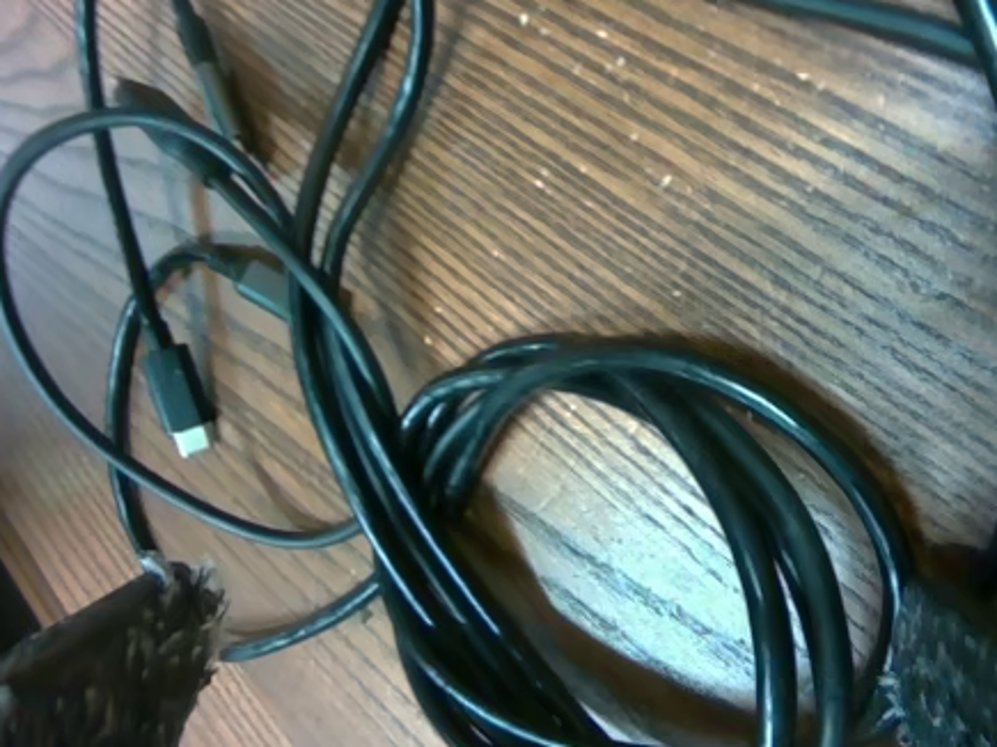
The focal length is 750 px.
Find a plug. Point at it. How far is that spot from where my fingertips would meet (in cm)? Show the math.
Where the fingertips would meet: at (563, 608), depth ≈ 9.5 cm
Plug: at (175, 386), depth ≈ 19.5 cm
Ahead = object depth - fingertip depth = 19.5 - 9.5 = 10.0 cm
Right of the fingertips ≈ -10.2 cm
Down from the fingertips ≈ -2.1 cm
Straight-line distance = sqrt(ahead^2 + right^2 + down^2) = sqrt(10.0^2 + (-10.2)^2 + (-2.1)^2) = 14.4 cm
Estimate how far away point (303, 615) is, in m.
0.186
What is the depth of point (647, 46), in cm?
12.1
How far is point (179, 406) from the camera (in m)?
0.195
